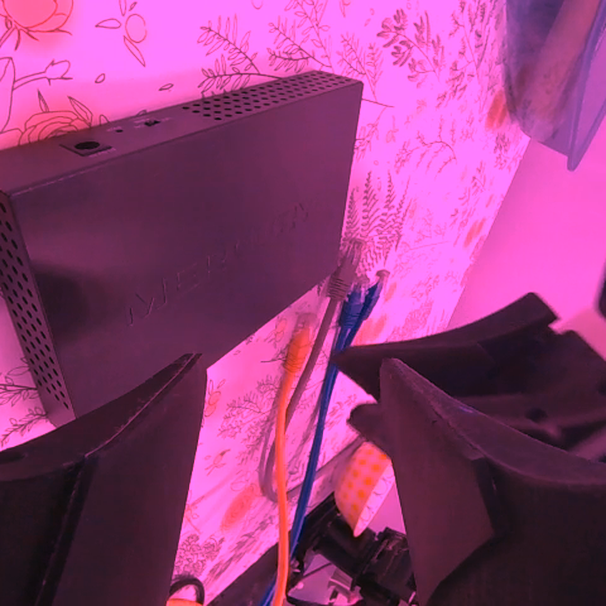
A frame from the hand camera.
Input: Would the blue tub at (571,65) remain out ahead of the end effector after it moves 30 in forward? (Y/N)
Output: N
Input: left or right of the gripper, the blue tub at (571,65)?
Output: right
